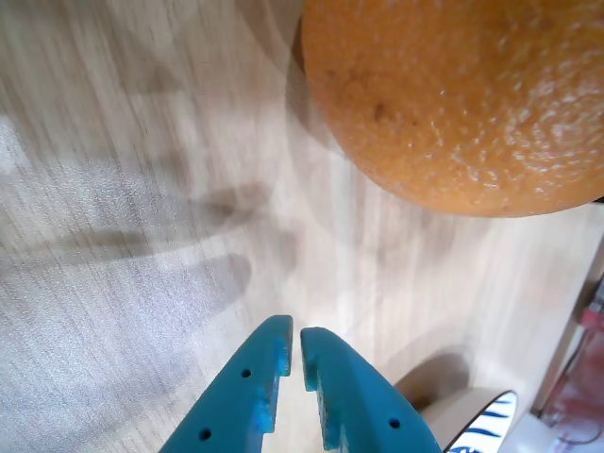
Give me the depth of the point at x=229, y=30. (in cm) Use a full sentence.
From the lens, the point at x=229, y=30 is about 10.2 centimetres away.

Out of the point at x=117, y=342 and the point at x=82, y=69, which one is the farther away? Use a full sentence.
Of the pair the point at x=117, y=342 and the point at x=82, y=69, the one farther out is the point at x=117, y=342.

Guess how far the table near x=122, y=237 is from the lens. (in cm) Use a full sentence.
From the viewpoint of this photo, the table near x=122, y=237 is 10.7 centimetres away.

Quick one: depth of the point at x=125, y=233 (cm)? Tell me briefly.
The depth at the point at x=125, y=233 is 10.7 centimetres.

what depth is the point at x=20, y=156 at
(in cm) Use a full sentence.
The camera sees the point at x=20, y=156 at a depth of 8.7 centimetres.

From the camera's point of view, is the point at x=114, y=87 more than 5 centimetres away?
yep

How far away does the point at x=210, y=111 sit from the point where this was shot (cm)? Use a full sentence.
Looking through the camera, the point at x=210, y=111 is about 10.7 centimetres away.

